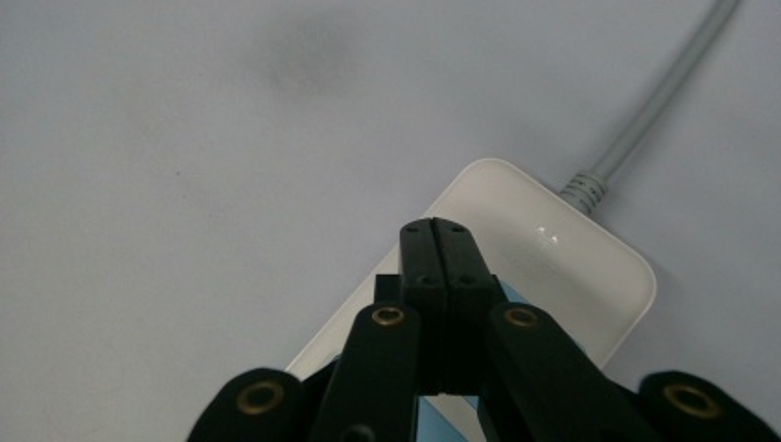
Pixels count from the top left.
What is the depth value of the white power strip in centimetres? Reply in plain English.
Maybe 12.3 cm.
